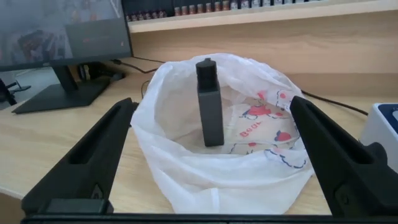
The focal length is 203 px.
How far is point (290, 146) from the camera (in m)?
0.318
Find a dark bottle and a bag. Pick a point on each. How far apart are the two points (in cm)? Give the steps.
Dark bottle: at (210, 109), depth ≈ 31.2 cm
Bag: at (186, 180), depth ≈ 24.9 cm
Difference in the image plane ≈ 9.5 cm
Depth difference = 31.2 - 24.9 = 6.3 cm
Total distance = sqrt(difference in the image plane^2 + depth difference^2) = sqrt(9.5^2 + 6.3^2) = 11.4 cm
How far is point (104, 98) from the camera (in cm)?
58.5
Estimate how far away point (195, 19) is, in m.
0.488
